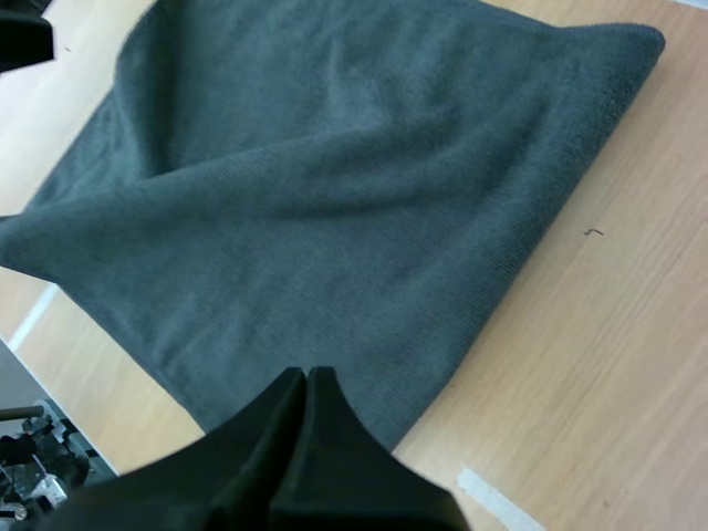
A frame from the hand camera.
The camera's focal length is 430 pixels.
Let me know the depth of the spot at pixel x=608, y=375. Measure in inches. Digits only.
8.8

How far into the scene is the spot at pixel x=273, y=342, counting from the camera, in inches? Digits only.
10.9

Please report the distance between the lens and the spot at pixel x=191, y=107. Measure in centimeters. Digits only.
33.7

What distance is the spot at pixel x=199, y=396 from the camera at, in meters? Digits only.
0.284

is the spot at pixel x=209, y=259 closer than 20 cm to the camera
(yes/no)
no

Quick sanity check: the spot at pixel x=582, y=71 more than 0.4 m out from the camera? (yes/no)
no

